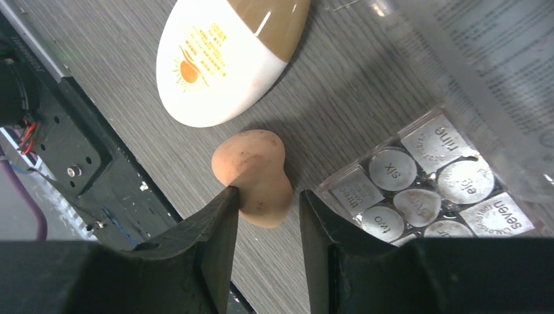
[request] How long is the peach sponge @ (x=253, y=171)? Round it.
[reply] About 5 centimeters, I think.
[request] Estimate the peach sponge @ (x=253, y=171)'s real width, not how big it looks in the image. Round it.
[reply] My estimate is 3 centimeters.
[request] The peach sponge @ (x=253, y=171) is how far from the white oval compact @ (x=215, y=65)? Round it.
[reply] It comes to 5 centimeters.
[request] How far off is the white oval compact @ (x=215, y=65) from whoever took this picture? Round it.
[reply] It's about 13 centimeters away.
